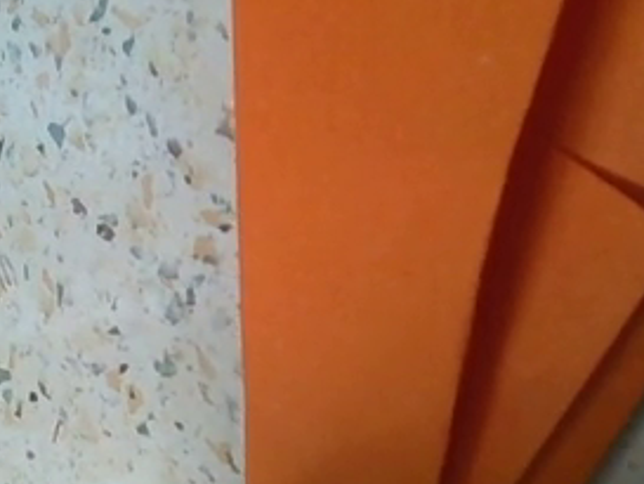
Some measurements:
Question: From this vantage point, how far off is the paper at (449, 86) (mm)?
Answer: approximately 69 mm

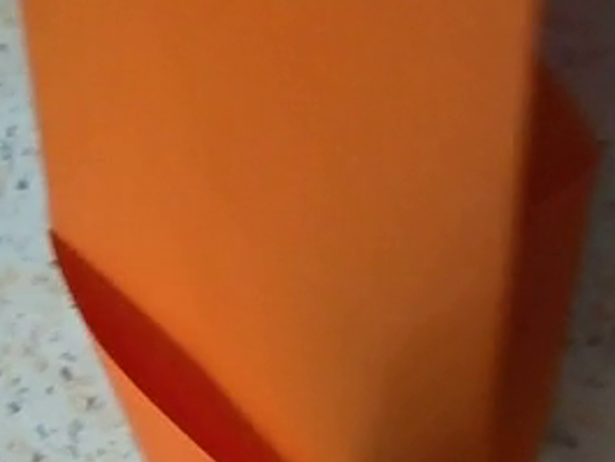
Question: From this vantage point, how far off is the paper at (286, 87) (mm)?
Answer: approximately 105 mm

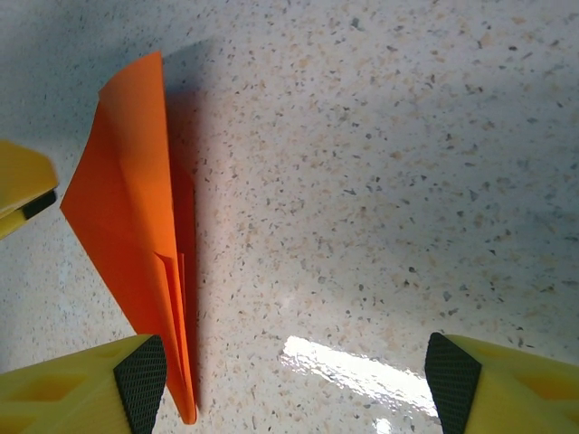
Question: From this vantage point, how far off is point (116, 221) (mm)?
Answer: approximately 200 mm

